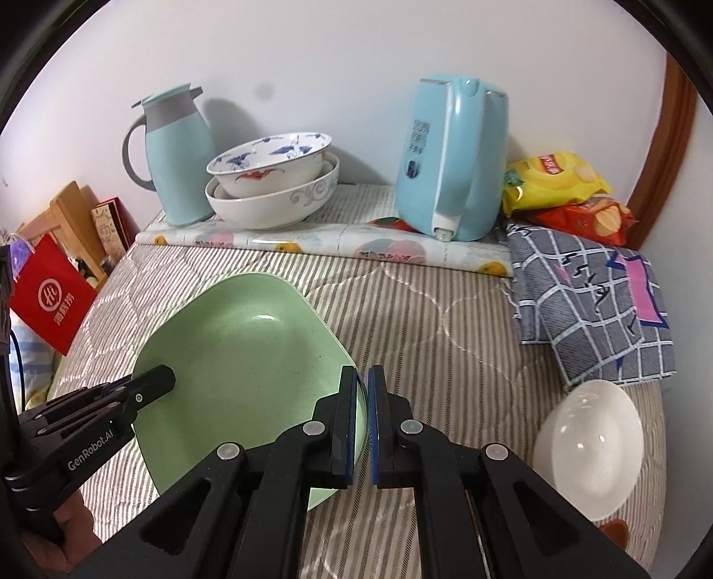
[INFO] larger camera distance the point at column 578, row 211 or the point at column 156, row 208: the point at column 156, row 208
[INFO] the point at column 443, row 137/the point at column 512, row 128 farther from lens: the point at column 512, row 128
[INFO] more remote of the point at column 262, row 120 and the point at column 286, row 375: the point at column 262, row 120
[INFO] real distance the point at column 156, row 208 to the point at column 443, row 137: 68.6 centimetres
